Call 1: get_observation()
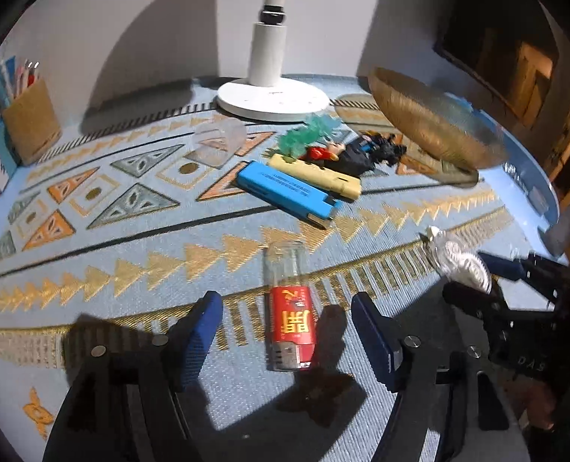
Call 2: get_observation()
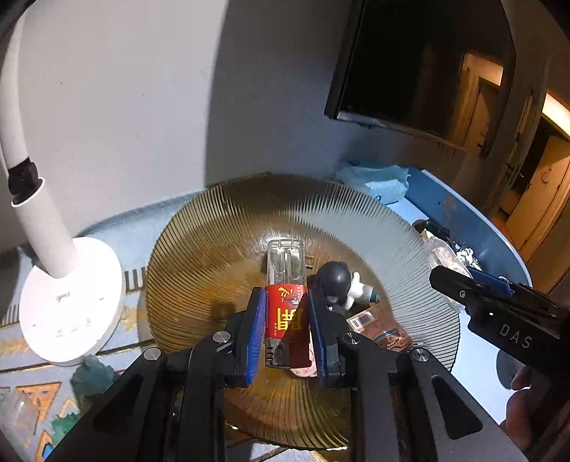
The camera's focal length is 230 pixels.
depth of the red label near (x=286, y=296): 0.116 m
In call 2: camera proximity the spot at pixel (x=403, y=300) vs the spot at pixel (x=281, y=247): The spot at pixel (x=281, y=247)
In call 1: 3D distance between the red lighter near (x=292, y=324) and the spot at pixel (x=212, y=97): 0.320 m
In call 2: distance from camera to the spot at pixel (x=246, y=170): 0.313 m
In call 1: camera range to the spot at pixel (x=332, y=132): 0.253 m
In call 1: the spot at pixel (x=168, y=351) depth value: 0.065 m
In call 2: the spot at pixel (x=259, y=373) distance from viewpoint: 0.163 m
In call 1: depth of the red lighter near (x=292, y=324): 0.111 m
